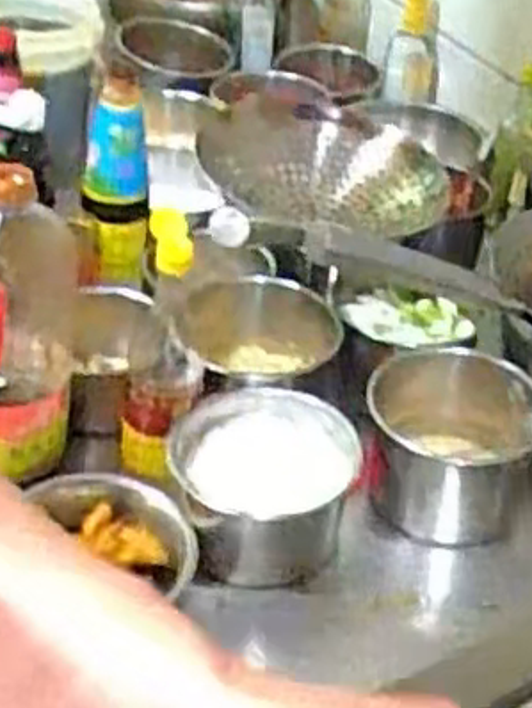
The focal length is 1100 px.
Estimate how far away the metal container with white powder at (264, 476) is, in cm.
91.1
